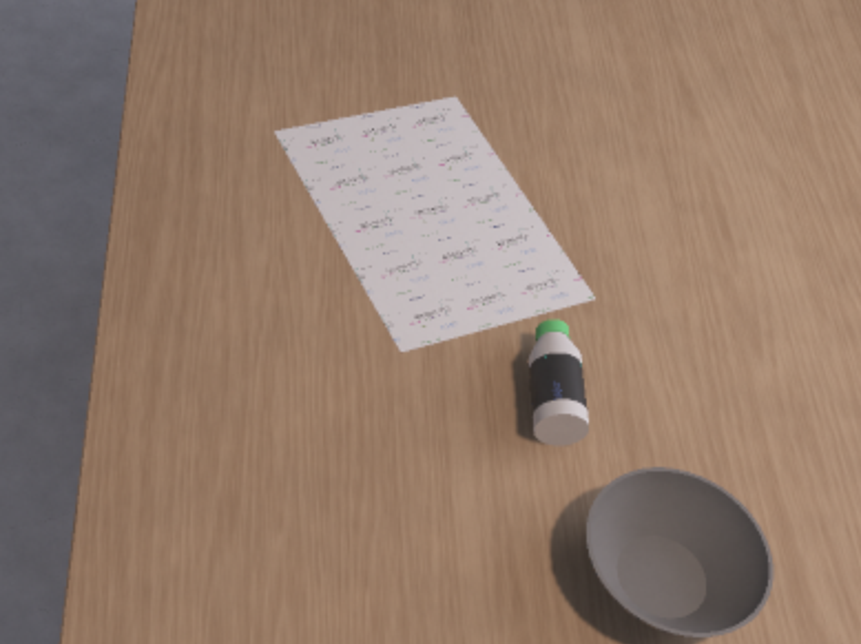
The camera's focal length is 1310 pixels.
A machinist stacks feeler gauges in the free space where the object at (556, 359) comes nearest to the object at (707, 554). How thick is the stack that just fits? 6.1 cm
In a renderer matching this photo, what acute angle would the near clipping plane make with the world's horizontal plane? 42°
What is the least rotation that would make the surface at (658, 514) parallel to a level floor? 47°
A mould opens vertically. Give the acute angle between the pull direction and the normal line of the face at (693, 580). 1°
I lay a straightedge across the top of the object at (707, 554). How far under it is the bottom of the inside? 4.5 cm
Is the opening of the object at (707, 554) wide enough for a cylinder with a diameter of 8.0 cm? yep
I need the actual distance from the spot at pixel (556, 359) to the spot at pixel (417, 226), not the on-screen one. 22.2 cm
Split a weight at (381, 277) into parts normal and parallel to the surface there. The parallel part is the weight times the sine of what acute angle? 0°
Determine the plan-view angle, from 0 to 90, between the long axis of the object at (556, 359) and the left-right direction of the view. 89°
